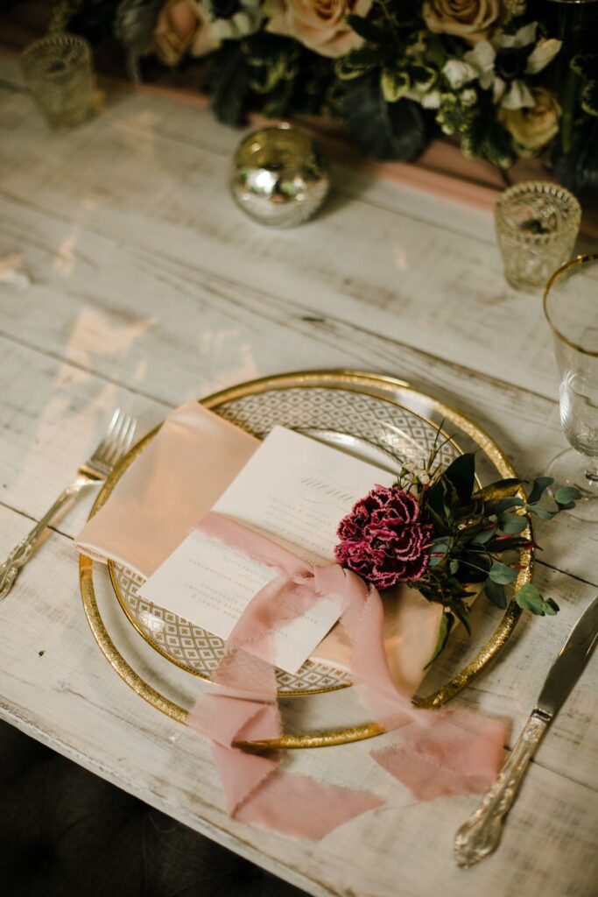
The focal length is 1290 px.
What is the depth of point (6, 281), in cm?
116.0
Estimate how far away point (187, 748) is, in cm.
84.4
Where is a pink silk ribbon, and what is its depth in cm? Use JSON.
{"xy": [258, 717], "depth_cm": 82.8}
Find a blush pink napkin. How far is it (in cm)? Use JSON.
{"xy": [193, 493], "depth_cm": 93.6}
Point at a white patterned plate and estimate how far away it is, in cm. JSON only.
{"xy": [331, 427], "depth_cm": 95.7}
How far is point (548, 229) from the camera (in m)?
1.071
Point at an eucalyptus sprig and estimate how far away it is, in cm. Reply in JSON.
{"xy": [479, 535], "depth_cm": 83.6}
